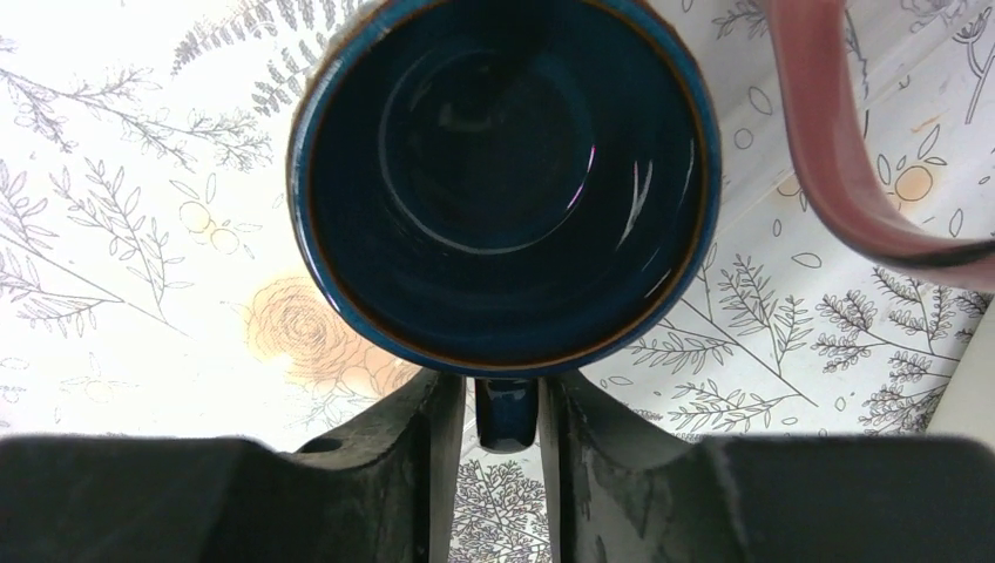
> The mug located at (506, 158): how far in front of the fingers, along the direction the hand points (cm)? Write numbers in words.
Three centimetres
